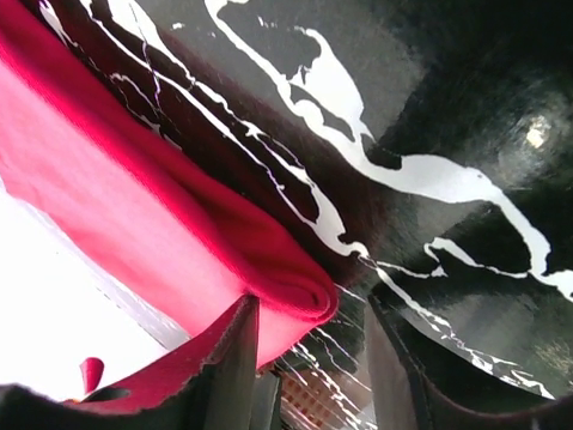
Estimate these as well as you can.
At what distance from the camera does the spot at pixel 230,28 appear?
103 mm.
whats closer to the camera the spot at pixel 255,102 or the spot at pixel 375,280
The spot at pixel 255,102.
I wonder if the spot at pixel 102,77 is further away from the camera than the spot at pixel 43,140. Return a boolean.
False
How far away does the spot at pixel 13,279 sit from the point where this was shot?
755 mm.
Could you estimate how far the spot at pixel 150,110 is from the camera?
157 mm.
How far are the spot at pixel 150,110 and the spot at pixel 255,102 from each other?
56 mm.
